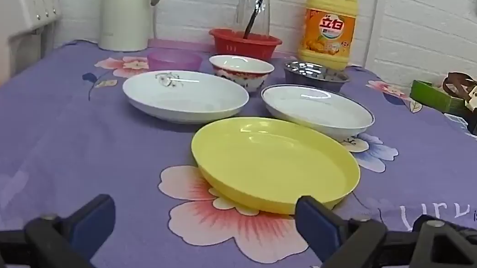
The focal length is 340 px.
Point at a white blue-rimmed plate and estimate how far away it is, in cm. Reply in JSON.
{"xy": [317, 111], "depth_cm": 52.8}
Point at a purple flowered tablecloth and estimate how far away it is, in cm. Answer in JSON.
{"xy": [41, 143], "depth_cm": 34.7}
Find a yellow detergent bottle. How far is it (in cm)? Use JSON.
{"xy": [328, 27], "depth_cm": 85.6}
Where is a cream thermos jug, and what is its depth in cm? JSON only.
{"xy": [127, 1], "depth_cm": 77.1}
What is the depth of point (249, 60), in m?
0.63
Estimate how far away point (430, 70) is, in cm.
105.0
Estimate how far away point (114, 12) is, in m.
0.78
